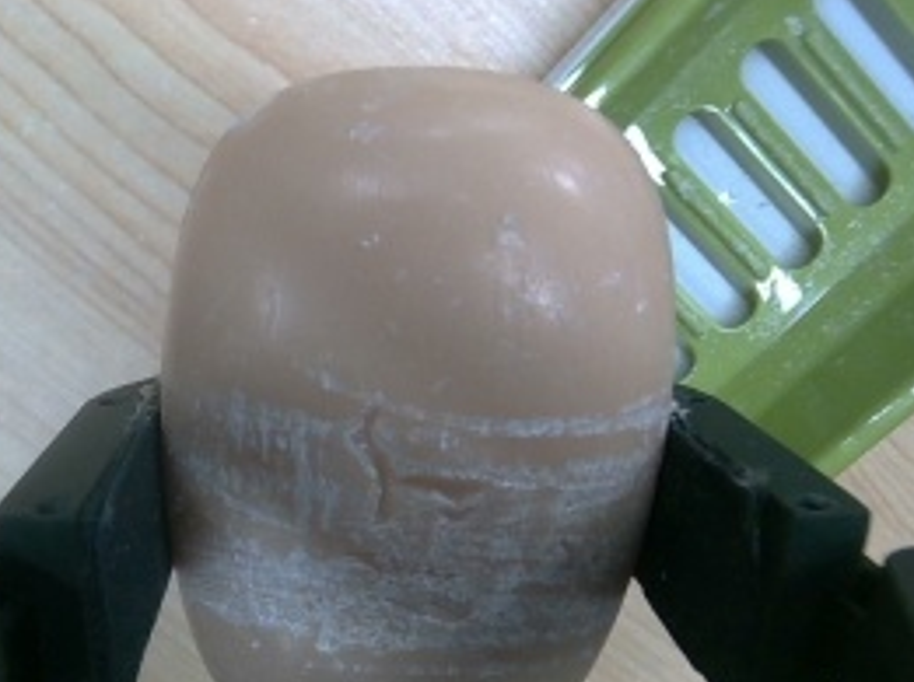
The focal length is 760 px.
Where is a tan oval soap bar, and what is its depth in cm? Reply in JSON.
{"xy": [418, 354], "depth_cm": 7.4}
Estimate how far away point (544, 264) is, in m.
0.073
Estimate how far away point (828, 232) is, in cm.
16.1
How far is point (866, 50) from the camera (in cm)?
14.9
